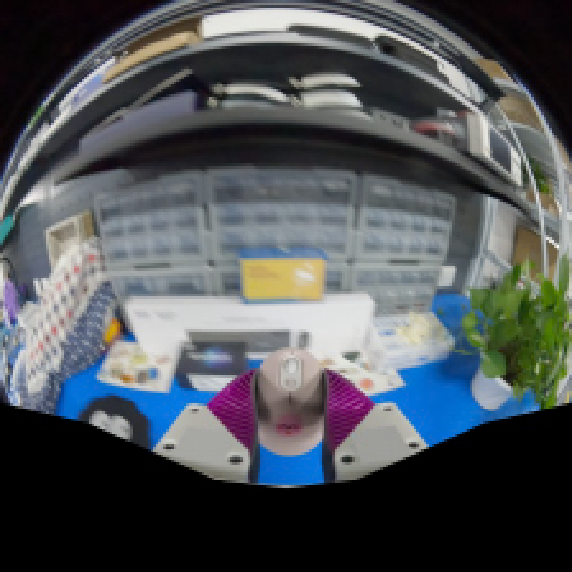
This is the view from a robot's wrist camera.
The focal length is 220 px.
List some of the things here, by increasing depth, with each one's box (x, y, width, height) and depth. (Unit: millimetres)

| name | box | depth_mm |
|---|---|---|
| yellow and blue box | [240, 248, 87, 53] | 391 |
| clear plastic organizer box | [97, 174, 110, 94] | 391 |
| clear plastic organizer box | [207, 169, 151, 91] | 399 |
| sticker sheet | [97, 340, 82, 53] | 414 |
| clear plastic organizer box | [355, 176, 102, 84] | 434 |
| clear plastic organizer box | [110, 266, 104, 33] | 451 |
| sticker sheet | [317, 352, 86, 44] | 452 |
| long white box | [125, 294, 250, 58] | 453 |
| clear plastic organizer box | [212, 263, 138, 33] | 456 |
| clear plastic organizer box | [350, 263, 92, 51] | 517 |

